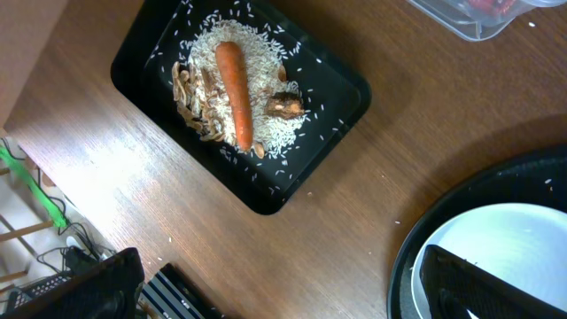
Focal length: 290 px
Query: How far apart are the point at 503,237 and the point at 202,128 in real space, point to point in cm? A rough figure will do. Leave out the unit.
Result: 36
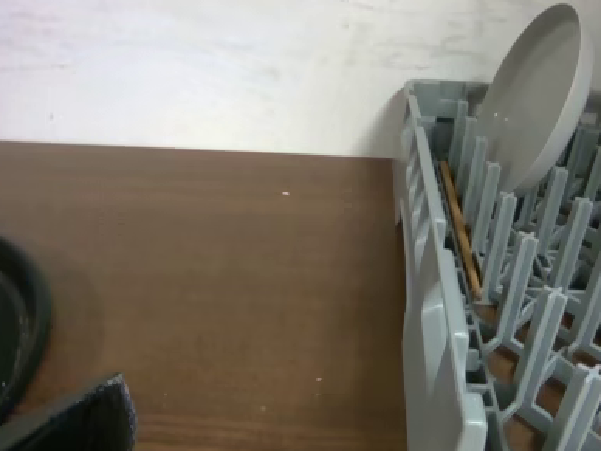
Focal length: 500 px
Query: How far apart are the point at 51,6 and the point at 11,104 in real space, point to point in cm? A rough figure will do. Leave out the unit.
Result: 13
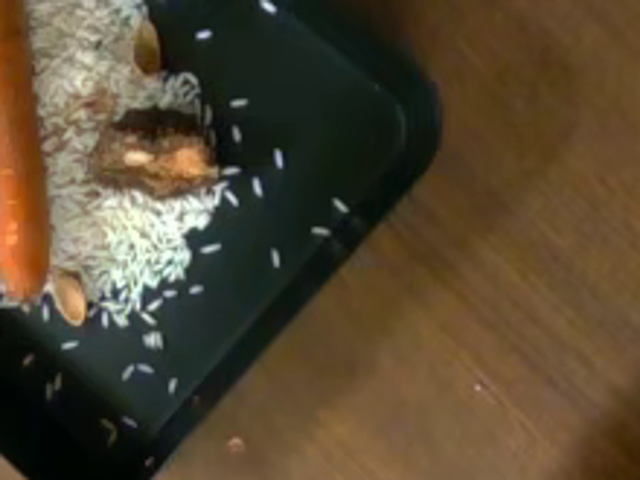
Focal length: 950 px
Query: How far apart are the point at 202,277 and the point at 309,208 in real space, point to point in cm? A rough figure will do. Leave out the unit.
Result: 5
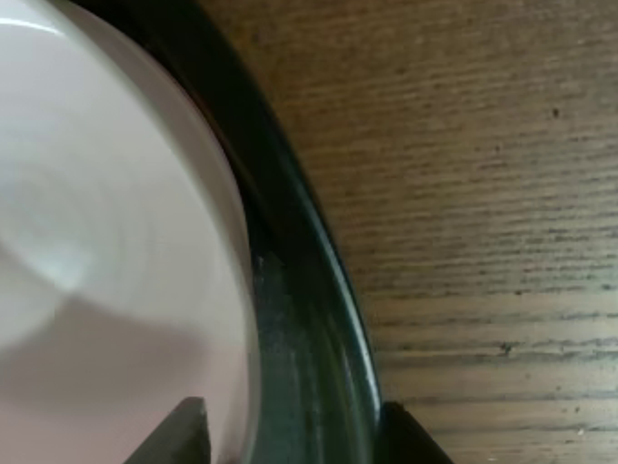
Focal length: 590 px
Query: How far apart are the point at 568,326 and the point at 429,381 in real space, point to point in cm? A rough figure will do. Leave out the unit.
Result: 3
